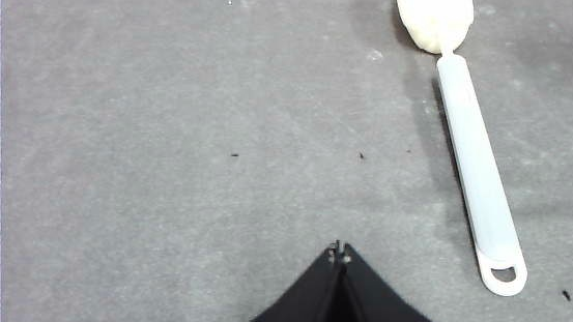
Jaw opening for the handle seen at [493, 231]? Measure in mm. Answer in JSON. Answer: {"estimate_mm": 18}
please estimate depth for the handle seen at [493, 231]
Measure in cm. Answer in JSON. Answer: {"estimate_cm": 21.8}
